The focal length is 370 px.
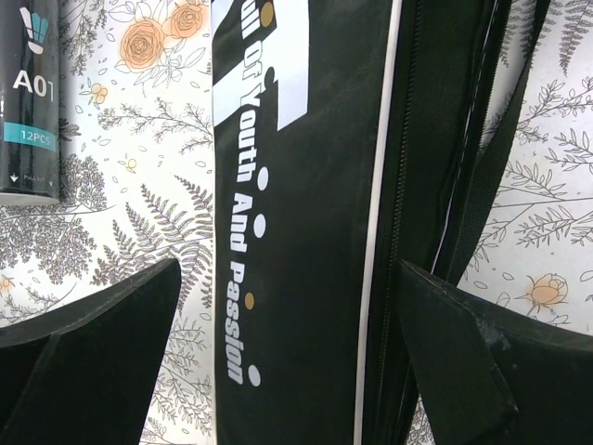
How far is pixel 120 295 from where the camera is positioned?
0.10 meters

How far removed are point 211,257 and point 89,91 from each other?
0.565ft

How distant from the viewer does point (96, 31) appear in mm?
291

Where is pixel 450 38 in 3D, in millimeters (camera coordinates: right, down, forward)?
(90, -107, 213)

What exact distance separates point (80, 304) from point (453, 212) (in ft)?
0.64

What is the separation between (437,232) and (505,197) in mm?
44

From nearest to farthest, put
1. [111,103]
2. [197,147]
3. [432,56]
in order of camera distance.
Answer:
[432,56], [197,147], [111,103]

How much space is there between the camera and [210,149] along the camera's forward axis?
26.1 cm

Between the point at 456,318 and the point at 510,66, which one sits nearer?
the point at 456,318

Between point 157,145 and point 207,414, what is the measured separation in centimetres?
19.9

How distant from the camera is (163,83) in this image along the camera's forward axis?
0.27 m

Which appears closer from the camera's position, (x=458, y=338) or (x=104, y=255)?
(x=458, y=338)

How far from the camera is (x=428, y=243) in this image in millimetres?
214

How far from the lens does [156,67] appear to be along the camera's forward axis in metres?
0.28

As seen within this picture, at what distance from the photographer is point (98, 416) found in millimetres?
87

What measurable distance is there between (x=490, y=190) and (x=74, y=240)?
0.30 meters

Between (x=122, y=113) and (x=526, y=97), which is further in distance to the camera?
(x=122, y=113)

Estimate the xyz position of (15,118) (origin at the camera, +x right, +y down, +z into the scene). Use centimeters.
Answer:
(-19.3, -7.1, 24.4)

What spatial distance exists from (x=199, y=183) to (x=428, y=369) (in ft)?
0.65

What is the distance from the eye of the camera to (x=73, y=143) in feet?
0.96

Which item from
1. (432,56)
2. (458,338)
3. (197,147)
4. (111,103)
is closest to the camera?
(458,338)

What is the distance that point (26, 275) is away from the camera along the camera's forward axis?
0.976 ft

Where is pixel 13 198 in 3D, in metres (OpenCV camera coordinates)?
(-0.205, -0.017, 0.256)
